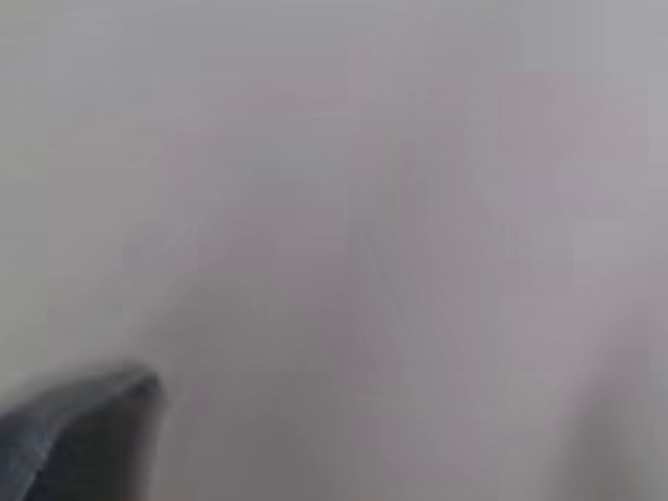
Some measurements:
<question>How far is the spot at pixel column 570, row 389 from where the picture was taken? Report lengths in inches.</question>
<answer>5.7</answer>
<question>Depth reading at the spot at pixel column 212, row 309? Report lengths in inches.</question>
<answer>5.8</answer>
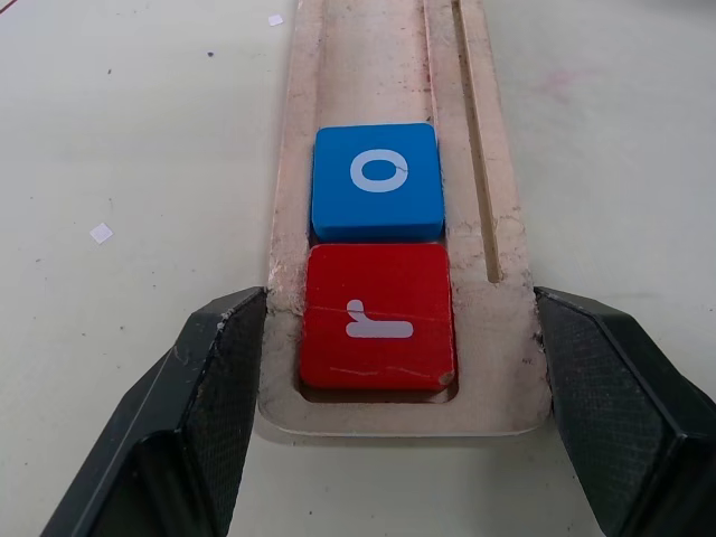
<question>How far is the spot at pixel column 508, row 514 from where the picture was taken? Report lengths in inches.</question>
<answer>3.3</answer>
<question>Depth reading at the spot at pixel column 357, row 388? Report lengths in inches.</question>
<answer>3.5</answer>
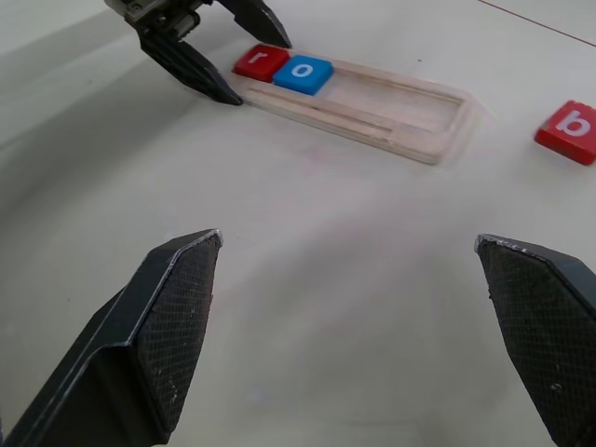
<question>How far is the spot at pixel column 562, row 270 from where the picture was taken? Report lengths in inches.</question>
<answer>2.8</answer>
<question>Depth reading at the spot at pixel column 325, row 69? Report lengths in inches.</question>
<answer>9.5</answer>
